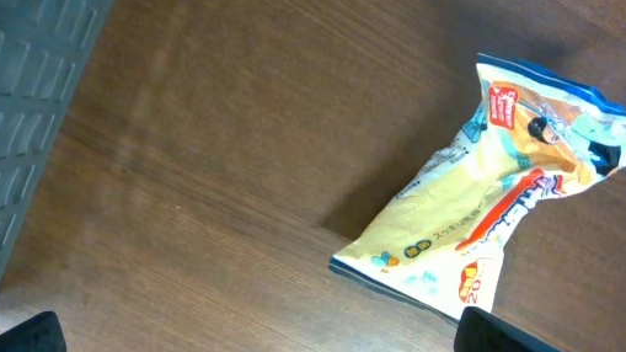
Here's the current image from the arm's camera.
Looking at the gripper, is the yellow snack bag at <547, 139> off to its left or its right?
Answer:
Right, that's it.
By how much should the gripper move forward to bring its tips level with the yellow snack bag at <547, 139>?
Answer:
I'd say 153 millimetres.
